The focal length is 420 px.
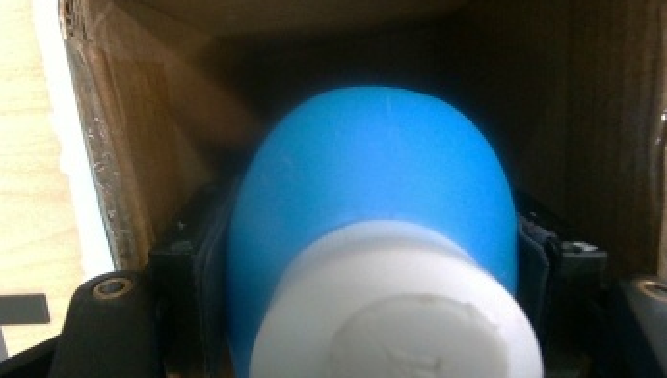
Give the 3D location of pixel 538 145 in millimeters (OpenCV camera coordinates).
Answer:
(44, -9, 91)

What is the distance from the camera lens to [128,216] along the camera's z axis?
76mm

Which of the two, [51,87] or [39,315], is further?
[39,315]

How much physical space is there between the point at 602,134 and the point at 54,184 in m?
0.29

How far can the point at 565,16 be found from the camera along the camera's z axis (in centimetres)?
9.3

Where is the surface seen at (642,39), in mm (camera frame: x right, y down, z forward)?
(52, -25, 72)

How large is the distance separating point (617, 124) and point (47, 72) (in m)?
0.28

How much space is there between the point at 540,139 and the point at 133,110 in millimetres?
86

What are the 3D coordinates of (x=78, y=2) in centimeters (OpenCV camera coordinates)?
(-4.0, -2.9, 6.3)

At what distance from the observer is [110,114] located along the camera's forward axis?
2.77 inches

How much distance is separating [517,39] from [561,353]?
2.72 inches

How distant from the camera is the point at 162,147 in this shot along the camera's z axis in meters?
0.09

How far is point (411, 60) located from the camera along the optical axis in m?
0.22

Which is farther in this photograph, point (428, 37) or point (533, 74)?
point (428, 37)

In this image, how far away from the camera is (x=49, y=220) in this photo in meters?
0.26

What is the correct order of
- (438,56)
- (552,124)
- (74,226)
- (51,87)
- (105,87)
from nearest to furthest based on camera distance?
(105,87)
(552,124)
(438,56)
(51,87)
(74,226)

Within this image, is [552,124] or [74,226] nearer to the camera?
[552,124]

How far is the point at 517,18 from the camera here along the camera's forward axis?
9.7 centimetres

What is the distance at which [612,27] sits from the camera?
79 mm

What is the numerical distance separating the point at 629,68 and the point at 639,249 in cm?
3.3

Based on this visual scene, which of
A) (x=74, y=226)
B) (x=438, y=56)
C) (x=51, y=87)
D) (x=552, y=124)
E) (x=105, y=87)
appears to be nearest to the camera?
(x=105, y=87)

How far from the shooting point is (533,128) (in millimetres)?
112

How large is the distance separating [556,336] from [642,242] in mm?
24
